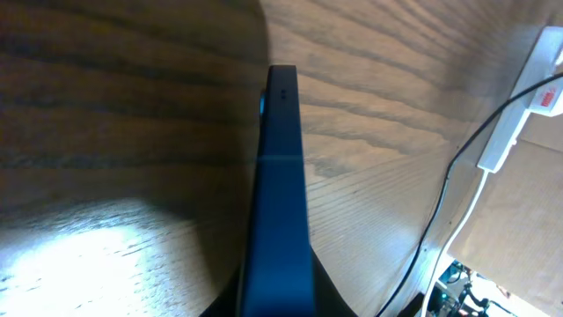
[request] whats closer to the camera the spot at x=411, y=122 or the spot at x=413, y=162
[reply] The spot at x=411, y=122 is closer to the camera.
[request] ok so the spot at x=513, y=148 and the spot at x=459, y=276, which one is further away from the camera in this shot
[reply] The spot at x=459, y=276 lies farther out.
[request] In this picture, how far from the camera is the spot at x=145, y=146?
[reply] That's 79 mm.
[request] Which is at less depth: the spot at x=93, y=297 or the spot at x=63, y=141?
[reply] I'd say the spot at x=63, y=141.
